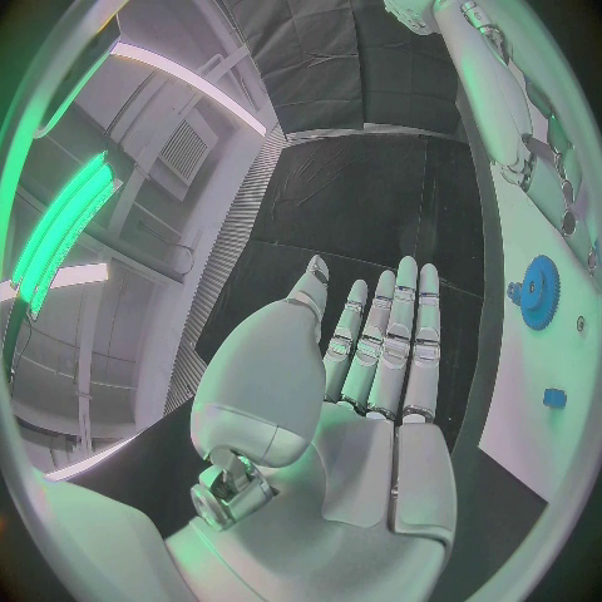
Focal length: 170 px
deeper of pixel (326, 215) and pixel (443, 289): pixel (326, 215)
measured depth of pixel (233, 191) (metres): 1.406
distance from camera to pixel (383, 123) (metres): 0.833
depth order pixel (262, 143) vs pixel (334, 153) - farther: pixel (262, 143)
